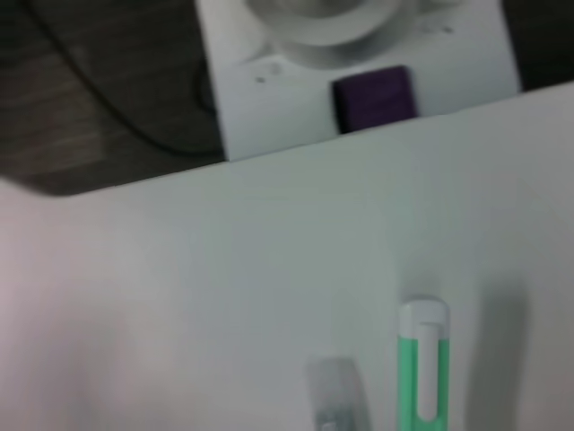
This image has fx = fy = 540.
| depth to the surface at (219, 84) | 33.3 inches. |
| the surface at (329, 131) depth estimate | 31.5 inches. |
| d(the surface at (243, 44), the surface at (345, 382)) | 27.6 inches. |
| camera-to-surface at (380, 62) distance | 31.4 inches. |
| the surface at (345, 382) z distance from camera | 8.9 inches. |
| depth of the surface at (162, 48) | 49.1 inches. |
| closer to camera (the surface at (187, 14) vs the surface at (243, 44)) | The surface at (243, 44). |
